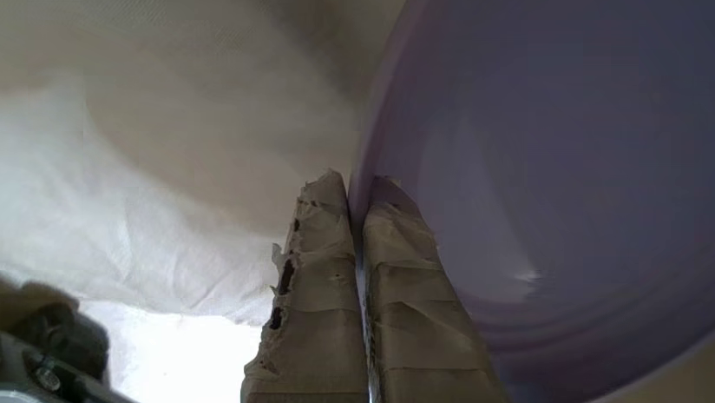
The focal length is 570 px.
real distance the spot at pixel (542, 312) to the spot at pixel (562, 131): 6.5 cm.
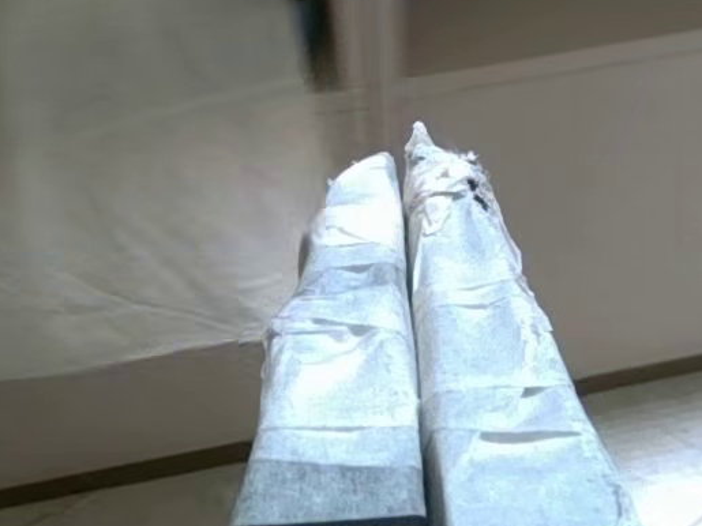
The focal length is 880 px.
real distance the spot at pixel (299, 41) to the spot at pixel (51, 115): 13.6 cm.
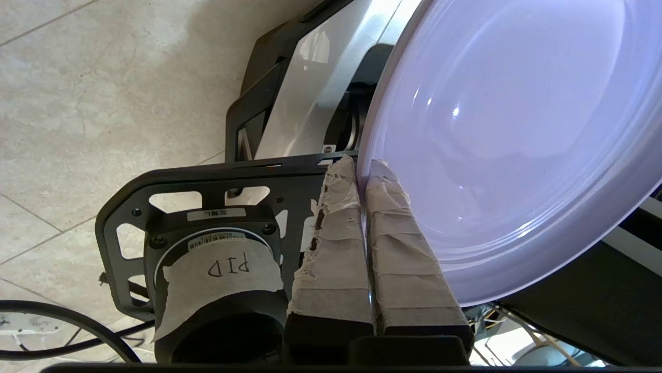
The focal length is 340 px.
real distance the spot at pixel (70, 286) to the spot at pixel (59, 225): 20.3 cm.
